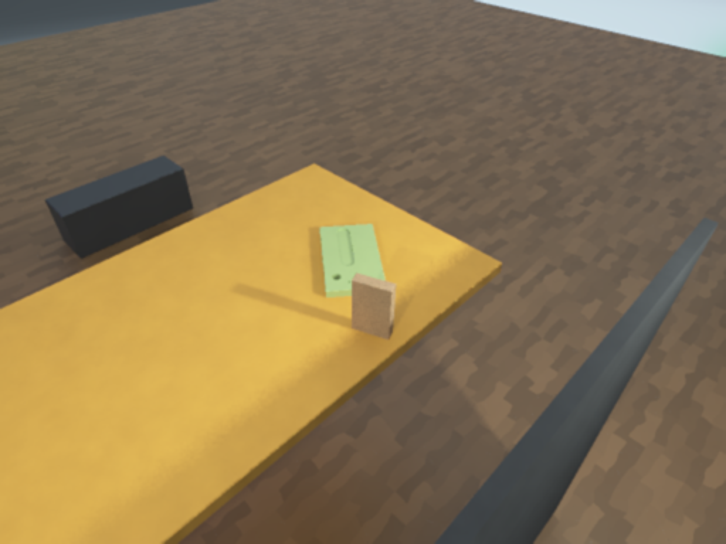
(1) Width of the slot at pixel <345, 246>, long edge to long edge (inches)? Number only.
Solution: 1.1
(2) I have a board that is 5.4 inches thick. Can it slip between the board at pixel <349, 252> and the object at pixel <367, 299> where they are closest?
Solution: no
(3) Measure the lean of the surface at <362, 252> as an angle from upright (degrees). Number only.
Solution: 89
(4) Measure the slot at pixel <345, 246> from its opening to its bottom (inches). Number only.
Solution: 0.2
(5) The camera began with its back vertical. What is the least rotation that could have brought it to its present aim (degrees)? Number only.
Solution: 41
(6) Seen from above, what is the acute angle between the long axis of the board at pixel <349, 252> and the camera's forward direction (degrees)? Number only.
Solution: 7
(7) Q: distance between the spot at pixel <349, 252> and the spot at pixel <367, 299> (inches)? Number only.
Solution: 9.0
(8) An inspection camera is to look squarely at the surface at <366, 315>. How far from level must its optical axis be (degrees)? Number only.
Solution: 0
